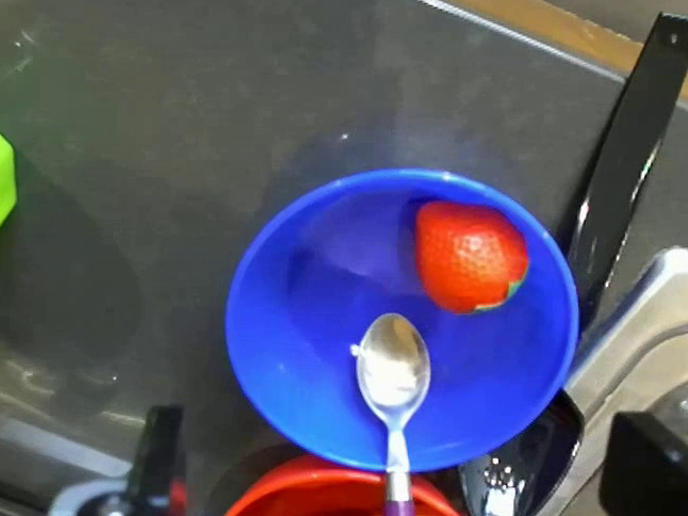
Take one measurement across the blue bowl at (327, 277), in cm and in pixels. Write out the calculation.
Real span ≈ 14.0 cm
Opposite edges: (226, 320), (576, 320)
Apparent span = 576 - 226 = 350 px
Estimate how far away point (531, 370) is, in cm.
33.3
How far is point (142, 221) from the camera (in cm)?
35.4
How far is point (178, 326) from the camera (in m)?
0.380
